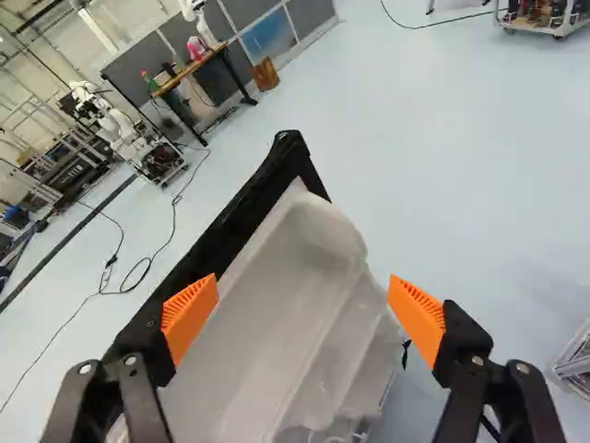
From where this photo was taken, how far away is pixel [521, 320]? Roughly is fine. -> Depth: 68 cm.
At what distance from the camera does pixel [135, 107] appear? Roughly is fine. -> I'd estimate 283 cm.
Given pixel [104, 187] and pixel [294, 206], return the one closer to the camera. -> Pixel [294, 206] is the nearer one.
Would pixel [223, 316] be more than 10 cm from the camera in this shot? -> Yes
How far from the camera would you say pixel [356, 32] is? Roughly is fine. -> The camera is 295 cm from pixel [356, 32].
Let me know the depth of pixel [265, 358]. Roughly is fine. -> 26 cm from the camera.
